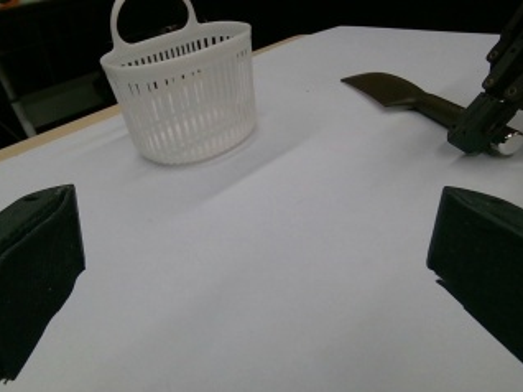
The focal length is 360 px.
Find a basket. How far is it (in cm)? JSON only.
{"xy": [180, 73], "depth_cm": 27.9}
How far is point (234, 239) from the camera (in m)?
0.239
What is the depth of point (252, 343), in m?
0.176
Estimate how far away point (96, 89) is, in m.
1.556
